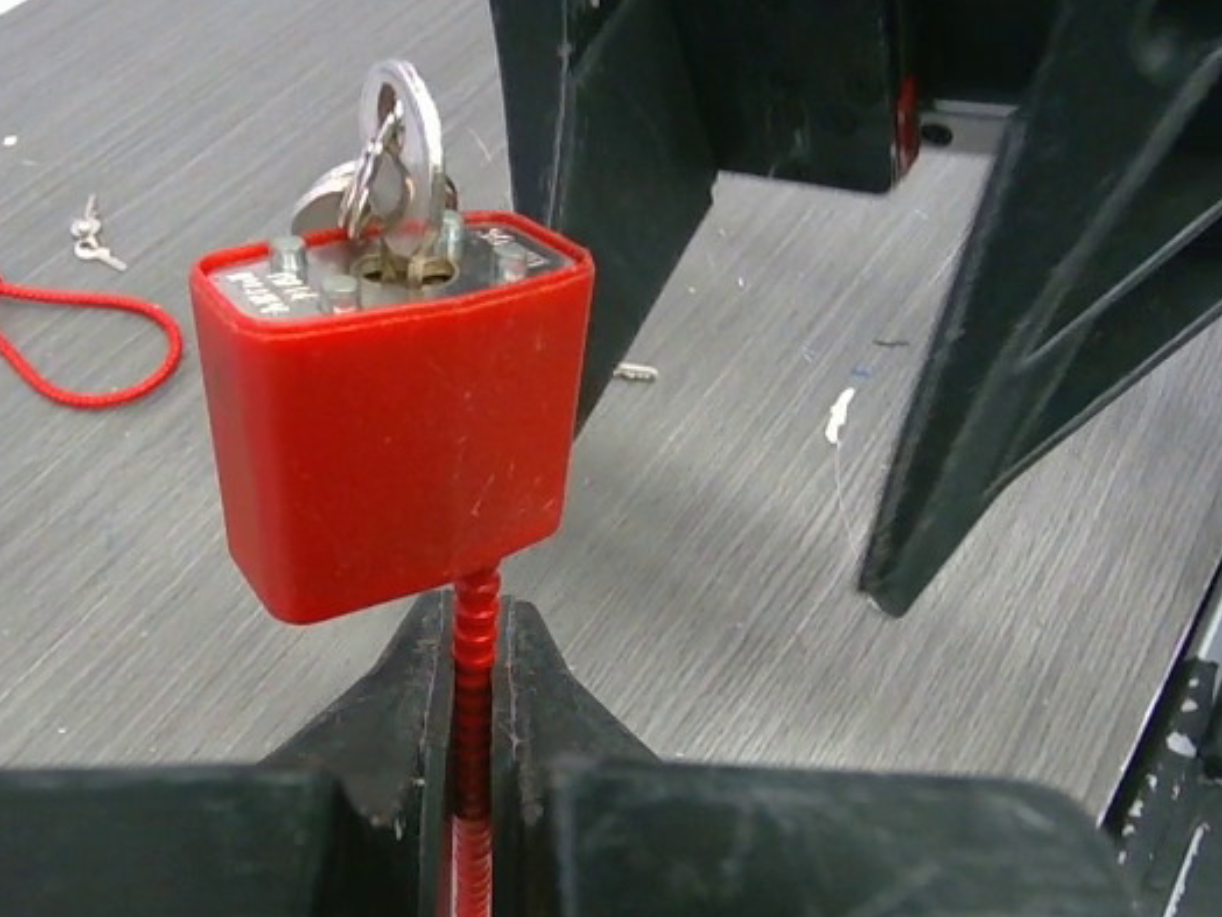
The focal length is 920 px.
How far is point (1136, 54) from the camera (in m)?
0.10
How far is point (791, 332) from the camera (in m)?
0.42
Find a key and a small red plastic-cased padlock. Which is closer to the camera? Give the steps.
Key: pixel (89, 250), depth: about 45.3 cm
Small red plastic-cased padlock: pixel (395, 421), depth: about 7.6 cm
Comparison: 7.6 < 45.3
Closer to the camera: small red plastic-cased padlock
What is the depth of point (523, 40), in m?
0.15
